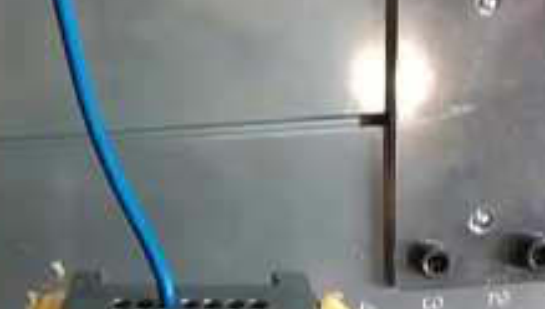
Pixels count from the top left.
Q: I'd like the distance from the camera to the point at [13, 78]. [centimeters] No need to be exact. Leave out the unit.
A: 20
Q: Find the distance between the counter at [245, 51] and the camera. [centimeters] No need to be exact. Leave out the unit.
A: 21
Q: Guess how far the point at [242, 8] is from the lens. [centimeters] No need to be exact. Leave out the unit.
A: 21
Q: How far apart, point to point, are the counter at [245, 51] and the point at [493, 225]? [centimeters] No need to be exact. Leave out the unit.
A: 9
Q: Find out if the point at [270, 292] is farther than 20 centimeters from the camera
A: Nope
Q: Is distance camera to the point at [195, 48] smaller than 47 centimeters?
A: Yep
